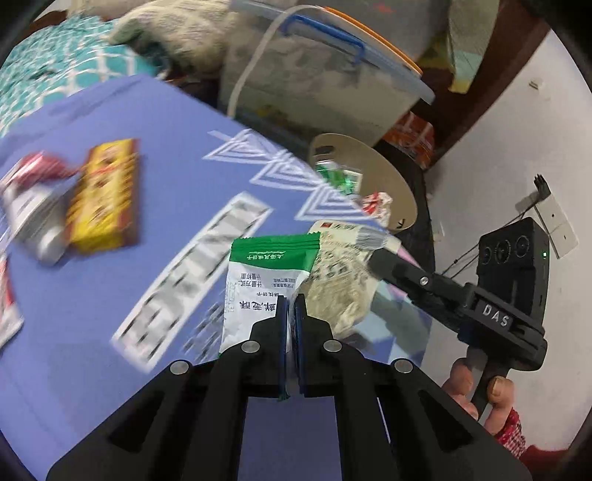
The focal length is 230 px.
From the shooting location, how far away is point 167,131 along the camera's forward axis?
0.226m

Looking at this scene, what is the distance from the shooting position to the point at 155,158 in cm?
19.9

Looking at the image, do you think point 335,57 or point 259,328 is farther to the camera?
point 335,57

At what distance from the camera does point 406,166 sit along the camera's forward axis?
2.755ft

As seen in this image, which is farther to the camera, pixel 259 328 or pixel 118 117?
pixel 118 117

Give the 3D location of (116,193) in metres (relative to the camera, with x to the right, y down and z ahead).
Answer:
(-0.138, -0.044, 0.137)

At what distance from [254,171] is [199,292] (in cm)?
14.4

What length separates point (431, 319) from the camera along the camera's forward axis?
224mm

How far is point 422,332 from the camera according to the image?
0.210 metres

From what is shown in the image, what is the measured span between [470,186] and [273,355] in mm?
1059

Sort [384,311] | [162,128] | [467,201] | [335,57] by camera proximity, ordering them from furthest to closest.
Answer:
[467,201] > [335,57] > [162,128] > [384,311]

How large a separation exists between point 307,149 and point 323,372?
20.61 inches

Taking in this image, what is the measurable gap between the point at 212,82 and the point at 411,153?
102.7cm

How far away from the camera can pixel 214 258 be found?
16.9 centimetres

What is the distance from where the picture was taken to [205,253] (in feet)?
0.550

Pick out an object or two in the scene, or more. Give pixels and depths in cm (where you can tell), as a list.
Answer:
- yellow packet (103, 196): 13.2 cm
- lidded storage box (325, 74): 33.9 cm
- purple mat (92, 325)
- red-and-silver pouch (31, 211)
- green-and-white wrapper (259, 281): 11.5 cm

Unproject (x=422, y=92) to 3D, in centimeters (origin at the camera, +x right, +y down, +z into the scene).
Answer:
(25.8, -30.4, 30.7)

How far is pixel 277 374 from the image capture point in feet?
0.192
